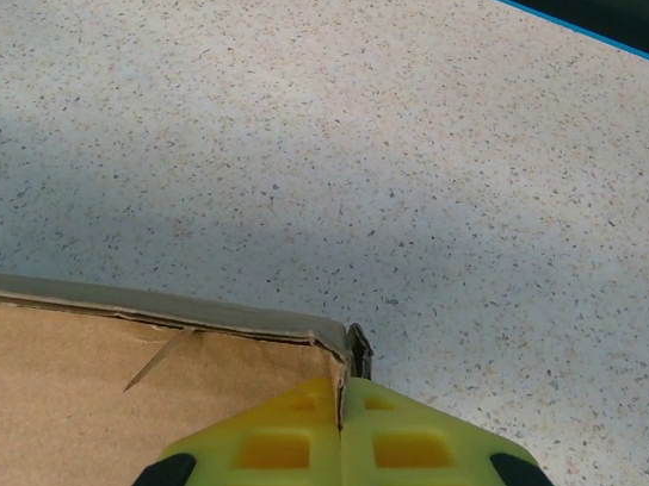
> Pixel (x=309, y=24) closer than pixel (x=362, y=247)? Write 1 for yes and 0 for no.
0
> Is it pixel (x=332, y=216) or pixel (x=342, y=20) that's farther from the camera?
Pixel (x=342, y=20).
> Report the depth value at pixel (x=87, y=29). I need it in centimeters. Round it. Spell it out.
Thirty-eight centimetres.
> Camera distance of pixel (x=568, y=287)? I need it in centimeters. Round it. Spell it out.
Twenty-eight centimetres.
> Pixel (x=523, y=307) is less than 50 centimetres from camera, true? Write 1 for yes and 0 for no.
1
